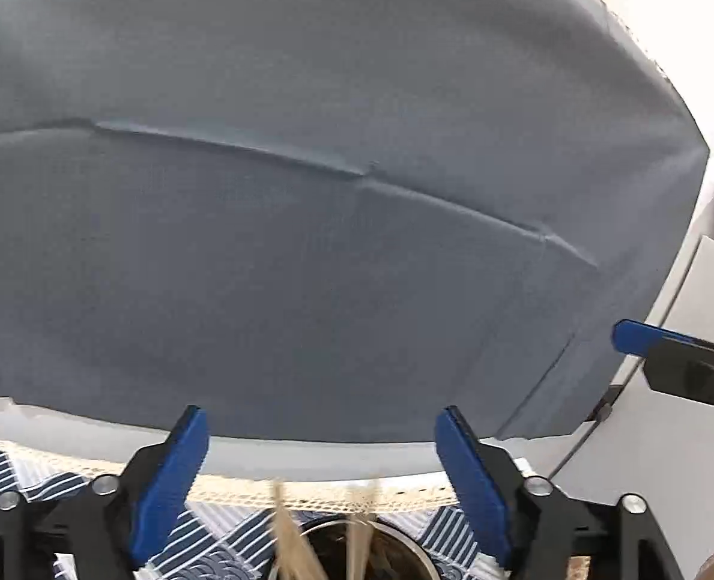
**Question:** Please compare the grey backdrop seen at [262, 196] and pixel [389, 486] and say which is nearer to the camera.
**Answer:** the grey backdrop seen at [262, 196]

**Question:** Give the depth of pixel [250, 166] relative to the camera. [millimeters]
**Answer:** about 254 millimeters

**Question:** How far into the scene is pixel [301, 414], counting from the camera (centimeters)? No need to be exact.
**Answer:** about 39 centimeters

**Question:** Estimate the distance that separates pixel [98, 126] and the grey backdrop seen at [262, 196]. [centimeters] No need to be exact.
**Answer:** about 14 centimeters

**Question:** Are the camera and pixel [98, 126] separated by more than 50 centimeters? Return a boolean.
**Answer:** false

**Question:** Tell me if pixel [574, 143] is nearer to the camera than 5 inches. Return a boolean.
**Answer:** false

